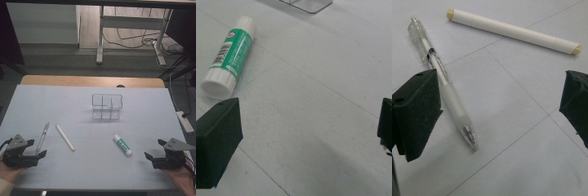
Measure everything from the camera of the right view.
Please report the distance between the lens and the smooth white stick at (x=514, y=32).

I'd estimate 18.6 centimeters.

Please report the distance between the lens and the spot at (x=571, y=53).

I'd estimate 18.5 centimeters.

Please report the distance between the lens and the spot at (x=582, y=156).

I'd estimate 13.5 centimeters.

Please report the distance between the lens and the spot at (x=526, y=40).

I'd estimate 18.8 centimeters.

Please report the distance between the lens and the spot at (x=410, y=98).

I'd estimate 7.5 centimeters.

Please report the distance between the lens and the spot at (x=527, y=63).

I'd estimate 17.5 centimeters.

